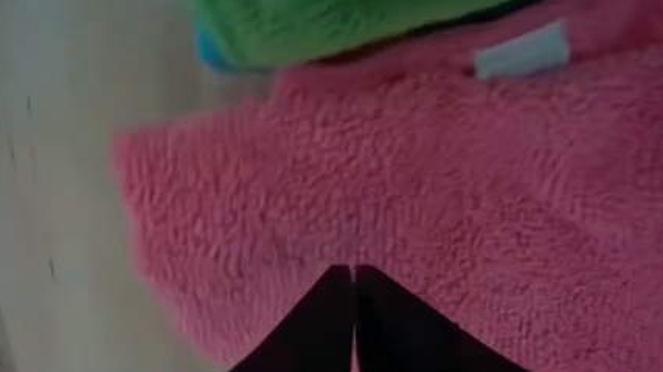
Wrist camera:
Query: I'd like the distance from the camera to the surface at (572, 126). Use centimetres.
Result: approximately 11.7 cm
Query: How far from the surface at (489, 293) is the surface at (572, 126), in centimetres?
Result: approximately 4.5 cm
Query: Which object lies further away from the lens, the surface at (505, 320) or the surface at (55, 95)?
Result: the surface at (55, 95)
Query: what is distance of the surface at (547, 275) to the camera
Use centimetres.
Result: approximately 12.6 cm
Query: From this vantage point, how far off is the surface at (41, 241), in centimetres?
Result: approximately 16.9 cm
